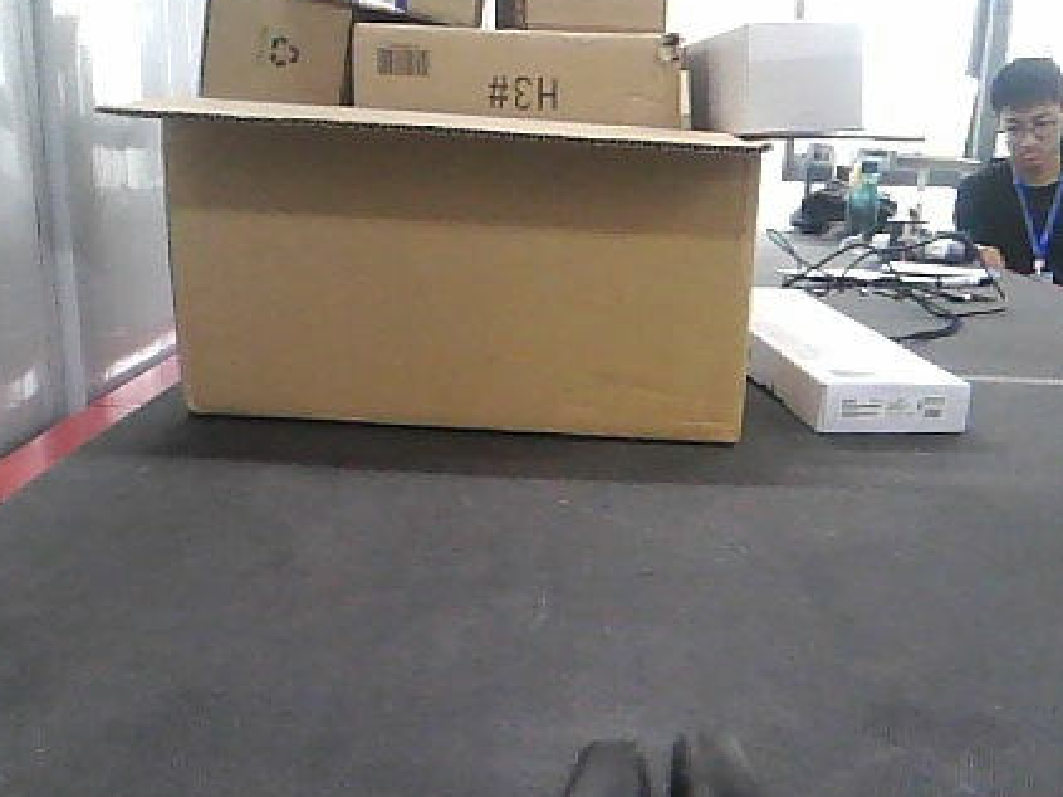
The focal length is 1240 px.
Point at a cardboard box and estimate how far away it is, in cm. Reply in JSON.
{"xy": [456, 275], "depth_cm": 97.0}
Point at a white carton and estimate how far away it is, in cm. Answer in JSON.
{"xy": [858, 378], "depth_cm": 110.2}
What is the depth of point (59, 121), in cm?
102.5
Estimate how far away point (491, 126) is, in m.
0.87
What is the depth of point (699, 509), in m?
0.86
